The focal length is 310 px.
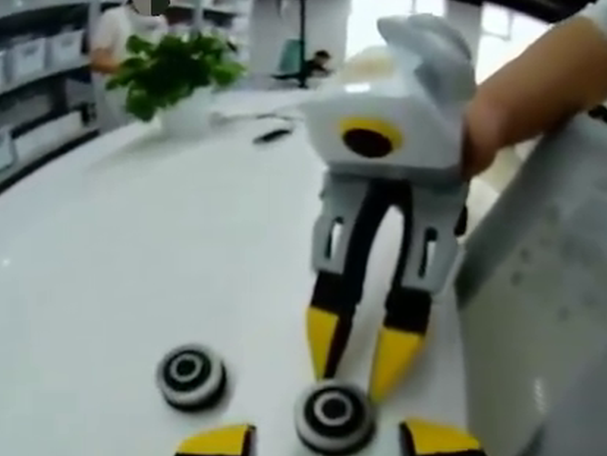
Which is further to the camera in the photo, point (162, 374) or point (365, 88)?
point (162, 374)

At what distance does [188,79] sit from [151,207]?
1.439 feet

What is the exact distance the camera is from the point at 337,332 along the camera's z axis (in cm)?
16.6

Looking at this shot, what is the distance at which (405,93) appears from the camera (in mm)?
112

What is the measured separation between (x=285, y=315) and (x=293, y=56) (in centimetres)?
202.7

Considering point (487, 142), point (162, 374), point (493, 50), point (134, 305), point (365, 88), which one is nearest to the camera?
point (365, 88)

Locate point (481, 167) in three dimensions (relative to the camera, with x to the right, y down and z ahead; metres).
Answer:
(0.118, -0.045, 0.184)

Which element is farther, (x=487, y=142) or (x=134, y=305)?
(x=134, y=305)

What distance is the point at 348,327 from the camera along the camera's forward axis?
0.175 metres

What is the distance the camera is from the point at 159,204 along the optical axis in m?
0.401

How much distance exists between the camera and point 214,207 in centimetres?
37.9

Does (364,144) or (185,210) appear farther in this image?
(185,210)

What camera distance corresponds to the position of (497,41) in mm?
3397

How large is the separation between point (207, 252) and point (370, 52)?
232 millimetres

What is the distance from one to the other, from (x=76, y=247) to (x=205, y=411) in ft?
0.979

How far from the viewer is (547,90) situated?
181mm

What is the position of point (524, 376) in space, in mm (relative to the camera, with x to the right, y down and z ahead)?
(158, 99, 162)

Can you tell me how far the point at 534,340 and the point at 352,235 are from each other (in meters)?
0.158

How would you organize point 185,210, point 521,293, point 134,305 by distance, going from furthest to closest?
point 185,210, point 134,305, point 521,293

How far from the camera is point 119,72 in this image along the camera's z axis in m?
0.621

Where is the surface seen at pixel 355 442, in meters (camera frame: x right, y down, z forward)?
(0.024, 0.102, 0.123)

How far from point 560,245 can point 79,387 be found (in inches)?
14.65

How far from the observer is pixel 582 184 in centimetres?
17.0
